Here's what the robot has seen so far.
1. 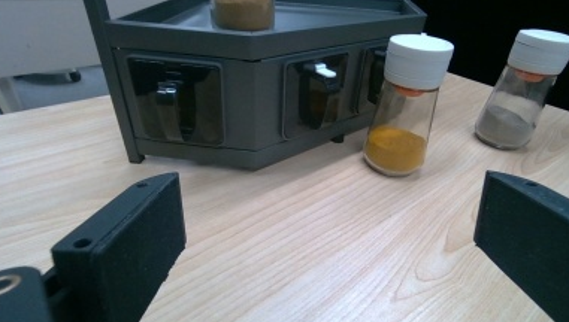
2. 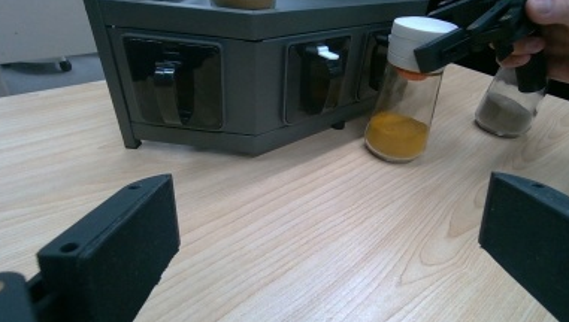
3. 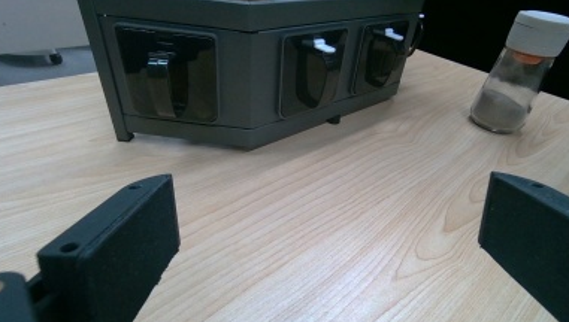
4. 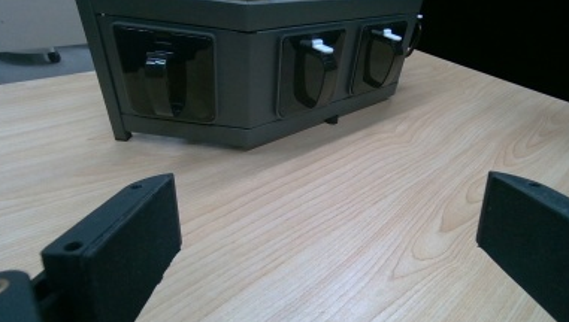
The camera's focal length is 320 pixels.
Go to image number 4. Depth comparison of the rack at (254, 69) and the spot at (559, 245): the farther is the rack at (254, 69).
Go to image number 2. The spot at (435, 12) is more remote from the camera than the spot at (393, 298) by 6.1 inches.
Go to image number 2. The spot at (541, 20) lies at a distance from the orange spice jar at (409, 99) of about 4.8 inches.
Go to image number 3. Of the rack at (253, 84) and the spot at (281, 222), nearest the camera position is the spot at (281, 222).
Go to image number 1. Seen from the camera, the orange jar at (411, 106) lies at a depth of 12.4 inches.
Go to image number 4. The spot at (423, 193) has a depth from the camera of 11.9 inches.
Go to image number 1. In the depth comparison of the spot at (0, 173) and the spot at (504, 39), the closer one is the spot at (0, 173).
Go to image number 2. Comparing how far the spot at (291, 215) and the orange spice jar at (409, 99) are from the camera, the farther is the orange spice jar at (409, 99).
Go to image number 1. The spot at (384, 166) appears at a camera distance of 13.7 inches.
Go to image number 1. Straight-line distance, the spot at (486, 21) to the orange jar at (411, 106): 30.5 inches.
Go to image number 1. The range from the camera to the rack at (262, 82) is 11.7 inches.
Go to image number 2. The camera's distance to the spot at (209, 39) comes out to 10.9 inches.
